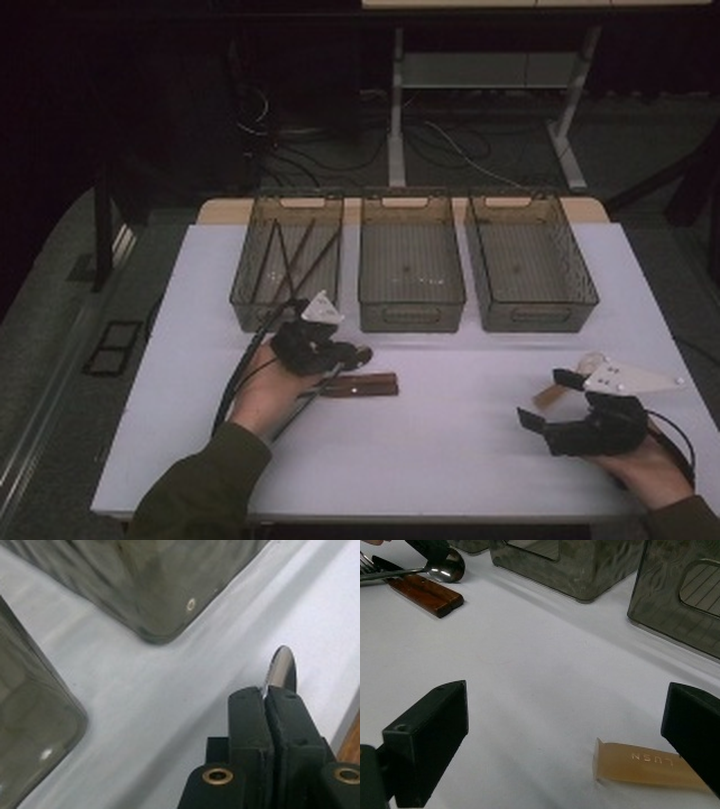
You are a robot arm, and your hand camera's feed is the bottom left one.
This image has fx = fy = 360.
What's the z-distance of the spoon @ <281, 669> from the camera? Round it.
12 centimetres.

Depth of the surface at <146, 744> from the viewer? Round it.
13 centimetres.

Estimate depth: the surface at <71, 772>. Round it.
13 centimetres.

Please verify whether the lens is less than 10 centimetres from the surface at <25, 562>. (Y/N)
N.

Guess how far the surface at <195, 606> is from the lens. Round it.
14 centimetres.

